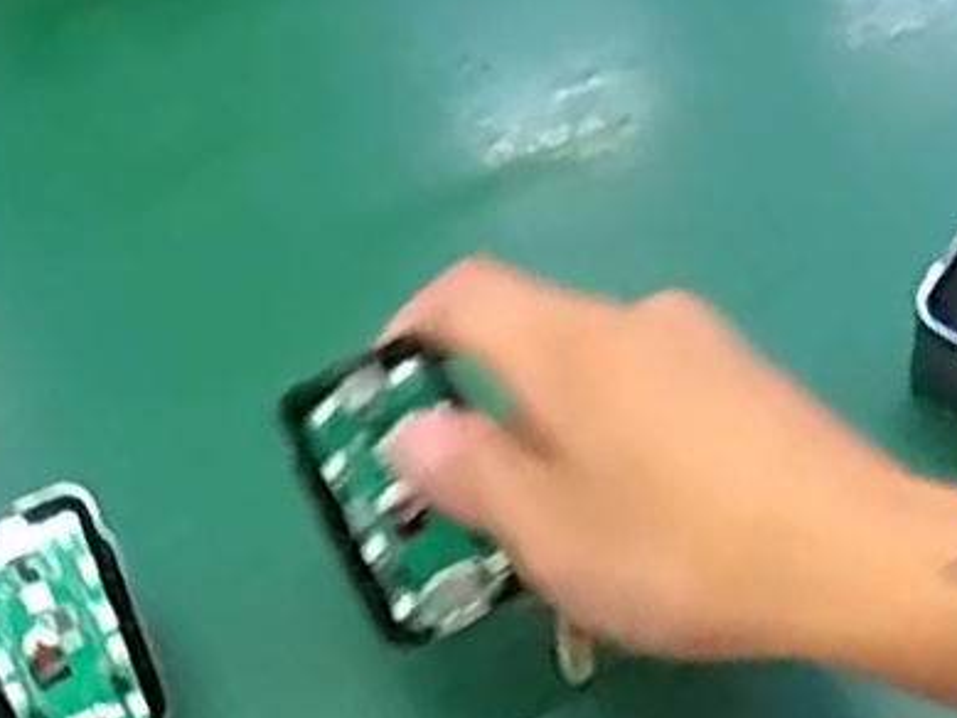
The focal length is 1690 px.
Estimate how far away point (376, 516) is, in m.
0.40
